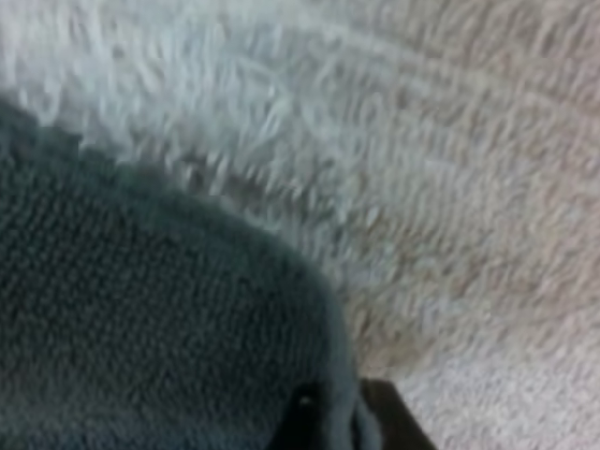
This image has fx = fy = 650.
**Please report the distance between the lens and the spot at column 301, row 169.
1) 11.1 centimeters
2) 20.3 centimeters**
1)

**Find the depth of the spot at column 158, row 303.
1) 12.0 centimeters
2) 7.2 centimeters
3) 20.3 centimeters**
1)

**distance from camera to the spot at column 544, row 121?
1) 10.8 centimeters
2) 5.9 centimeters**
1)

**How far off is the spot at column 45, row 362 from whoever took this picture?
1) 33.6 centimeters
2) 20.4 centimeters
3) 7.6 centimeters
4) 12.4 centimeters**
4)

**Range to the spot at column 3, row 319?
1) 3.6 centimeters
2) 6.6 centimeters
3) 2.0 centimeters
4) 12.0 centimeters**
4)

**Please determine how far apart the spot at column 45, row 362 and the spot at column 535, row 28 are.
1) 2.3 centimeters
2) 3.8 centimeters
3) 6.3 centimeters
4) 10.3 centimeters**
4)

